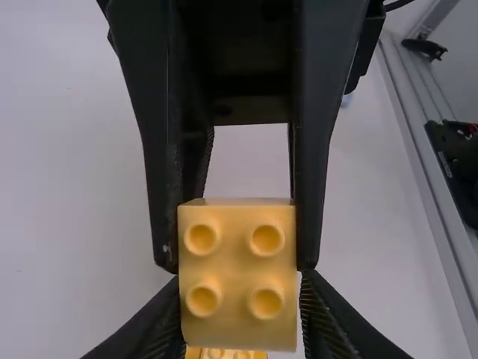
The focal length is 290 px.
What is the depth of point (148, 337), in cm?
5.7
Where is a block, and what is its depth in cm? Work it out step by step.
Pixel: (237, 273)
Opposite edges: (178, 275), (297, 275)
Size in the image = 297 - 178 = 119 px
Physical size ≈ 3.1 cm
Distance = focal length · physical size / size in the image = 290 · 3.1 / 119 = 7.6 cm
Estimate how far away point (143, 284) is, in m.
0.216
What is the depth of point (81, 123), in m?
0.283
